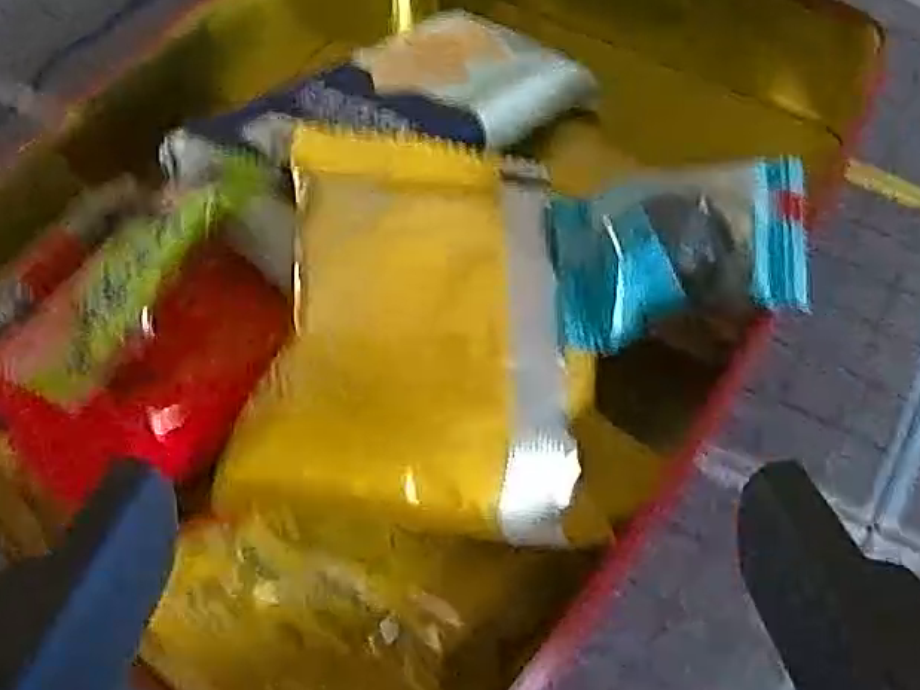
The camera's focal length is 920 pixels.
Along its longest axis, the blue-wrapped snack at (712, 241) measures fifty-three millimetres.
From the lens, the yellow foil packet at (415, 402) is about one hundred fifty-eight millimetres away.
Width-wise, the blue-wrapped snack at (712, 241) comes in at twenty-nine millimetres.
